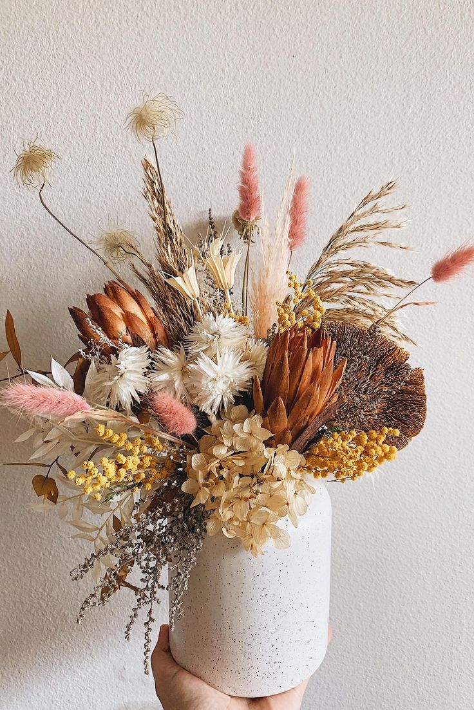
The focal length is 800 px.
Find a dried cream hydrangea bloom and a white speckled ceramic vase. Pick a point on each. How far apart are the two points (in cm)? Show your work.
Dried cream hydrangea bloom: pixel (246, 481), depth ~ 55.3 cm
White speckled ceramic vase: pixel (259, 610), depth ~ 57.7 cm
Offset across the image ~ 9.7 cm
Depth offset = 57.7 - 55.3 = 2.4 cm
Total distance = sqrt(offset across the image**2 + depth offset**2) = sqrt(9.7**2 + 2.4**2) = 10.0 cm
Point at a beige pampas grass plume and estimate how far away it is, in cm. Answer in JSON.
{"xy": [270, 268], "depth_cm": 59.4}
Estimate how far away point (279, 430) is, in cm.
55.5
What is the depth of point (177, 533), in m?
0.561
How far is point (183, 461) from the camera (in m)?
0.576
